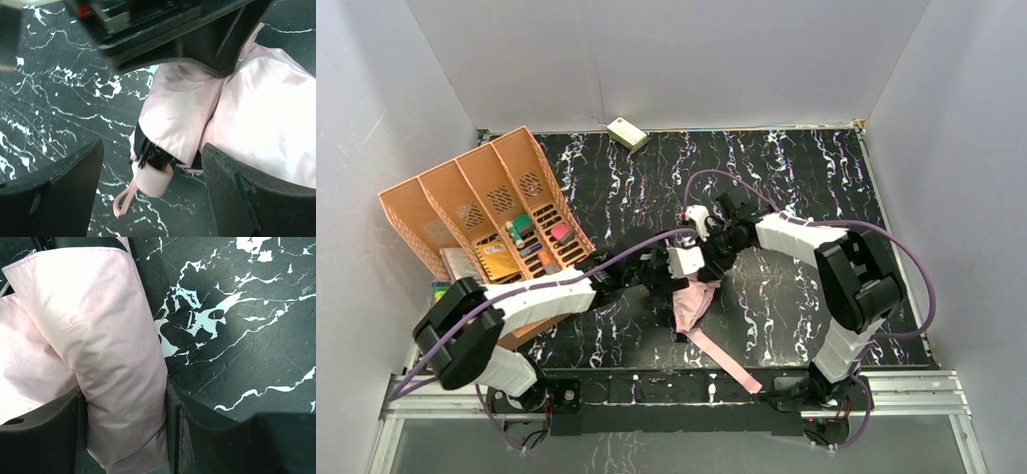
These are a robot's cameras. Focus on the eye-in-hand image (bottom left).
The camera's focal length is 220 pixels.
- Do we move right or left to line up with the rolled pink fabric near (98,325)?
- left
